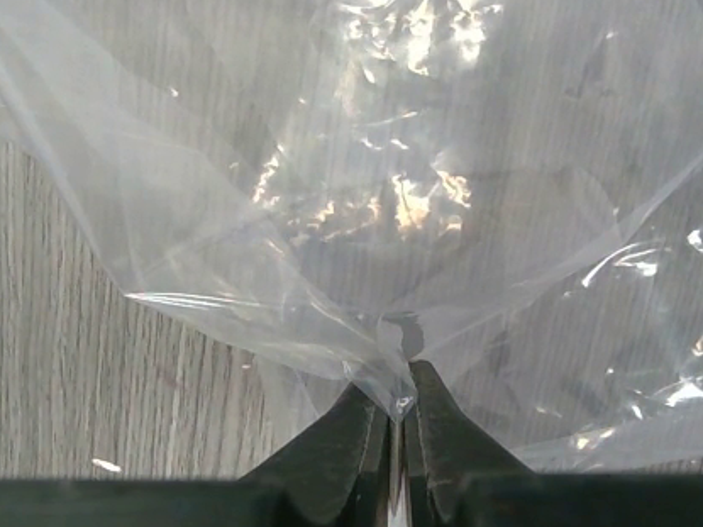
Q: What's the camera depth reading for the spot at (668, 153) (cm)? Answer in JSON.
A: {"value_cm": 16.7}
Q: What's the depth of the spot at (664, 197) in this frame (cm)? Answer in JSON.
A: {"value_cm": 17.0}
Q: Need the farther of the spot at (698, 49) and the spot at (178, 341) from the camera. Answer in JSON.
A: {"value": "spot at (178, 341)"}
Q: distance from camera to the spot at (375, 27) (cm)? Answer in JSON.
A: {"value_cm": 16.9}
